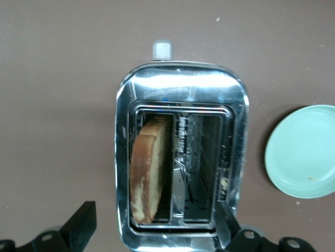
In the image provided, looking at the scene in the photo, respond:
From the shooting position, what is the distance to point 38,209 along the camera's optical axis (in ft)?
1.452

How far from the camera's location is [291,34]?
38.0cm

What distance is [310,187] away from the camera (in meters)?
0.434

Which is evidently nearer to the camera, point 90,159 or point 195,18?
point 195,18

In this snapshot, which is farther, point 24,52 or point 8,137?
point 8,137

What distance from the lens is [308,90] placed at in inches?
15.85

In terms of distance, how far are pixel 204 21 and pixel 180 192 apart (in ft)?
1.001

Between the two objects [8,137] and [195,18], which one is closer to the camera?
[195,18]

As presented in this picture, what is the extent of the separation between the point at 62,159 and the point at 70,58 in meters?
0.204

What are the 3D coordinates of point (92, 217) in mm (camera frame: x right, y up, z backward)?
(-55, -63, -143)

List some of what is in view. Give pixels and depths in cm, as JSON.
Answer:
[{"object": "toaster", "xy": [178, 89], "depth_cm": 21.5}]

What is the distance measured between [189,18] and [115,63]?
15.8 cm

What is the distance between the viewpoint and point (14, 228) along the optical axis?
0.451m

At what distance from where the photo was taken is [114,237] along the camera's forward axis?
46.2 cm

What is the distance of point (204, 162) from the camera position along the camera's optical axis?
11.33 inches

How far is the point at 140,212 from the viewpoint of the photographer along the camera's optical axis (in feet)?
0.647

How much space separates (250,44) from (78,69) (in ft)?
1.079

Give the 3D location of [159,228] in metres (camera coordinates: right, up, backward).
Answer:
(-0.012, -0.126, -0.253)
